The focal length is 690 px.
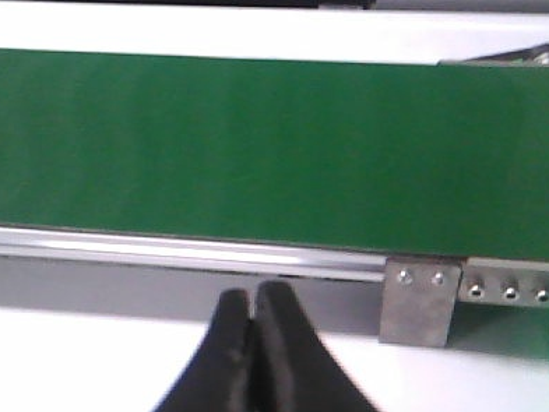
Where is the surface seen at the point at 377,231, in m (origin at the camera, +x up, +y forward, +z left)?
(-0.011, 0.325, -0.048)

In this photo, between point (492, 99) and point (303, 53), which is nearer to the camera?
point (492, 99)

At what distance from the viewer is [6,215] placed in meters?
0.335

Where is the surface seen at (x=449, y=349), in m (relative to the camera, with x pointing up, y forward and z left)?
(-0.073, 0.363, -0.089)

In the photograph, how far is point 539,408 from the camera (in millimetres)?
341

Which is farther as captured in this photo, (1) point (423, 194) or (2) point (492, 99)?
(2) point (492, 99)

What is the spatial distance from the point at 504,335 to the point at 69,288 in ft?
0.779

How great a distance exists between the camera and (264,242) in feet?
1.058

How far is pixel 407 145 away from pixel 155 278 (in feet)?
0.525

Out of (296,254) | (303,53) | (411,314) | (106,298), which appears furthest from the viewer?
(303,53)

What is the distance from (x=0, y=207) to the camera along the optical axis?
1.113ft

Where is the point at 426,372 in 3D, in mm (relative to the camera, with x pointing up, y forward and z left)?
(-82, 355, -75)

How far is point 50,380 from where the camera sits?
0.354 metres

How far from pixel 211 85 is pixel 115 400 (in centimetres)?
18.0

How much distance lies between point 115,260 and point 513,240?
188 mm

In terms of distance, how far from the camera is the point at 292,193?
0.342 meters

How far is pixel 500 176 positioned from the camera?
34.8cm

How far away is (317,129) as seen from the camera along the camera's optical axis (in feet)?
1.228

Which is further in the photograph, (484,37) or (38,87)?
(484,37)

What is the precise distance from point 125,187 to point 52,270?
0.294 feet

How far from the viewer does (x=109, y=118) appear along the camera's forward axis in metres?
0.384

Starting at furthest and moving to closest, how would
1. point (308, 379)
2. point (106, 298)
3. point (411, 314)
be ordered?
point (106, 298) > point (411, 314) > point (308, 379)

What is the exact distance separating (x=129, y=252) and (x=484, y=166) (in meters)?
0.183
